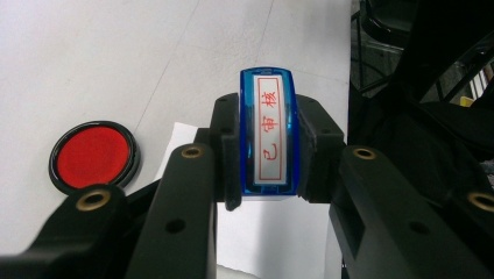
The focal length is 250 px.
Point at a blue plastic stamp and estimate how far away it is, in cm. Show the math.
Location: (268, 101)
Edges: (269, 68), (269, 194)
Apparent size = 194 - 68 = 126 px
Real size ≈ 5.4 cm
Distance = focal length * real size / apparent size = 250 * 5.4 / 126 = 10.7 cm
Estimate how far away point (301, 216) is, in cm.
20.7
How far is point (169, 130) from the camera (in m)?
0.235
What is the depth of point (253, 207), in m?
0.207
